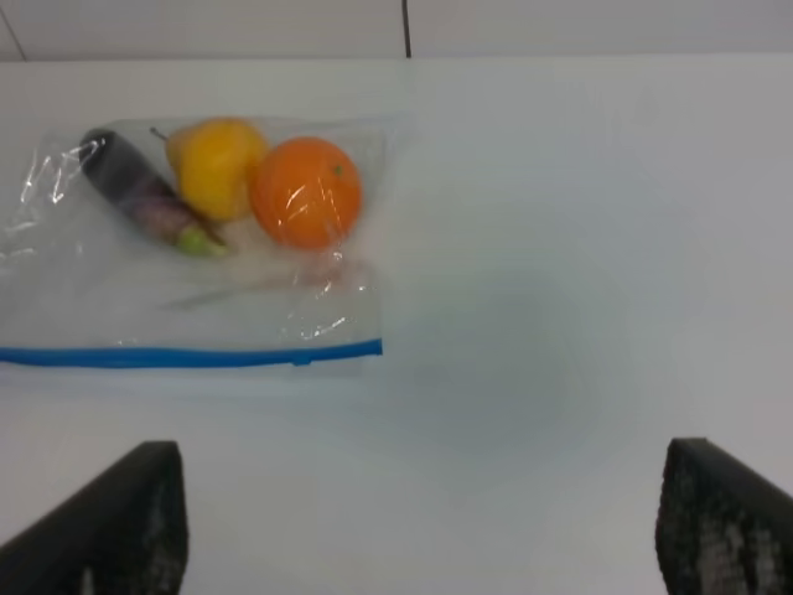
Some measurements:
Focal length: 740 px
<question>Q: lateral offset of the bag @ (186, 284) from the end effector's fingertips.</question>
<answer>left 148 mm</answer>
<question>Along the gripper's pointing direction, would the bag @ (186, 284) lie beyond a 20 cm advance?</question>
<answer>yep</answer>
